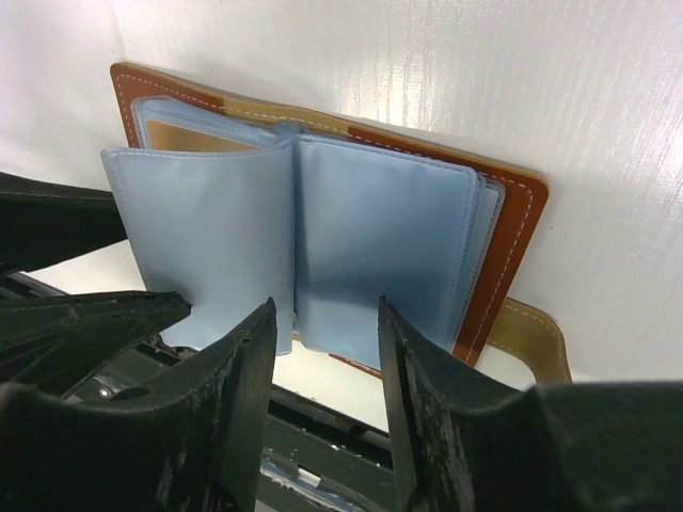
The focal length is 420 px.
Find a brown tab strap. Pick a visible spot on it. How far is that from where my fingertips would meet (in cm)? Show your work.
Where the fingertips would meet: pixel (327, 313), depth ≈ 14.9 cm
Brown tab strap: pixel (534, 336), depth ≈ 13.3 cm
Ahead = object depth − fingertip depth = 13.3 − 14.9 = -1.6 cm
Right of the fingertips ≈ 6.7 cm
Down from the fingertips ≈ 0.5 cm
Straight-line distance = √(ahead² + right² + down²) = √((-1.6)² + 6.7² + 0.5²) = 6.9 cm
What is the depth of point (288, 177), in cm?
13.2
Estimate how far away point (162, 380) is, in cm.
8.4
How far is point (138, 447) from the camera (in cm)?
5.1
